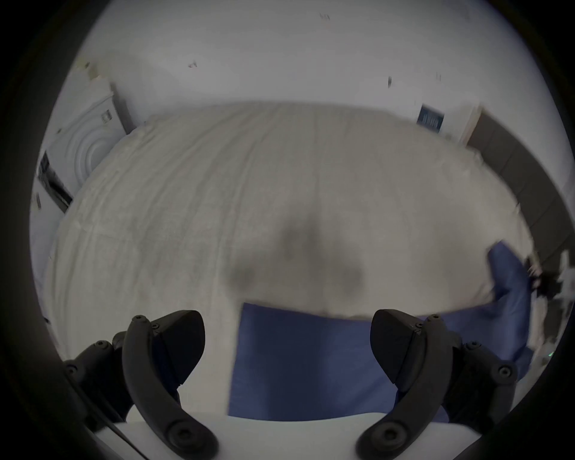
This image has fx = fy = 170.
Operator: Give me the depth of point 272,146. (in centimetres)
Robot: Maybe 33.6cm.
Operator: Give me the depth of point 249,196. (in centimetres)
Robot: Maybe 25.3cm.
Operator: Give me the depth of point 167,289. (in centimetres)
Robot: Maybe 17.6cm.
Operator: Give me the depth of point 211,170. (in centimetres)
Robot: Maybe 29.3cm.
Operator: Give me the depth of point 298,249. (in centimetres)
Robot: Maybe 20.7cm.
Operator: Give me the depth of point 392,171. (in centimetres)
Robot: Maybe 29.9cm.
